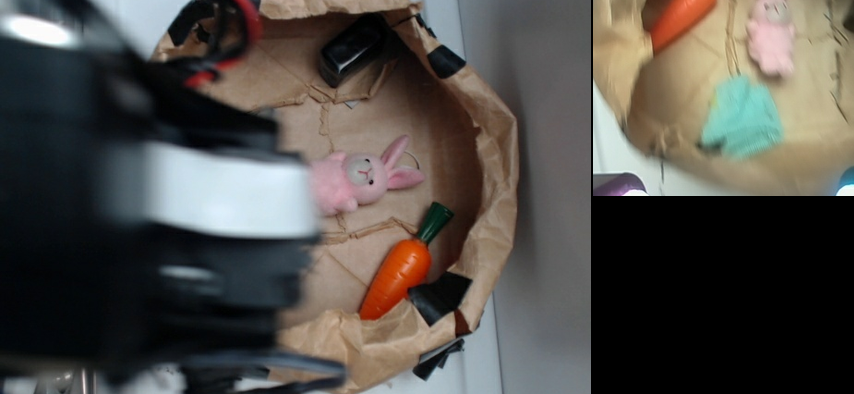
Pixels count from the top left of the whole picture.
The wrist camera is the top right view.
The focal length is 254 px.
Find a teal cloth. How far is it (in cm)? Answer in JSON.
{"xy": [741, 117], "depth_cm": 23.5}
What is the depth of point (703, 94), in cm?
24.4
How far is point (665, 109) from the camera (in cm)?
24.2
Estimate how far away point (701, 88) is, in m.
0.244
